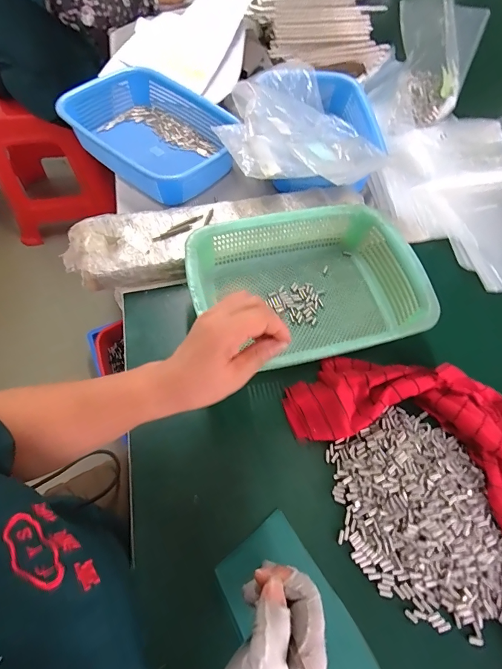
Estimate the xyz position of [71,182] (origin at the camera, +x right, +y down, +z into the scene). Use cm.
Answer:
(-78.1, -66.3, 160.1)

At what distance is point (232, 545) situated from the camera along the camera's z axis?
15.24 inches

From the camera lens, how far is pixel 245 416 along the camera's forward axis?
1.479 ft

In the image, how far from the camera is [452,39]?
2.133 ft

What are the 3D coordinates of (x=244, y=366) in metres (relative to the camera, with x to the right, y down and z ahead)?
(-0.006, 0.029, 0.326)

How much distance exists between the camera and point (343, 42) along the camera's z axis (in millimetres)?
842

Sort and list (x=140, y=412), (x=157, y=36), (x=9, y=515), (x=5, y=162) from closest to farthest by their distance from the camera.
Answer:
(x=9, y=515), (x=140, y=412), (x=157, y=36), (x=5, y=162)

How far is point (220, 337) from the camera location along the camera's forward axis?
1.014ft

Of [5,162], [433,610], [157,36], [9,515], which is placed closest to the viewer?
[9,515]

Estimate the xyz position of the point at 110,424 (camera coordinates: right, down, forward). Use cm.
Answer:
(-12.7, 8.2, 33.2)

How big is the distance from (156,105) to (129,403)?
632mm

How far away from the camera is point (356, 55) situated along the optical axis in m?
0.841

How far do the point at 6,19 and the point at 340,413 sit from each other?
1.164 m

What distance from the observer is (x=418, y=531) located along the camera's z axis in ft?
1.273

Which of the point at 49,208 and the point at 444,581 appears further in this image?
the point at 49,208

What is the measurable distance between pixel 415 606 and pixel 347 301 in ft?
1.202

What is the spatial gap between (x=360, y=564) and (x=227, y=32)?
38.36 inches

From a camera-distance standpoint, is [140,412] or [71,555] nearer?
[71,555]

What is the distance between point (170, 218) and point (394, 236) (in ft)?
1.070

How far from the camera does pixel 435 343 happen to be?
2.079 ft

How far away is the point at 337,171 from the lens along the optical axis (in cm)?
55.3
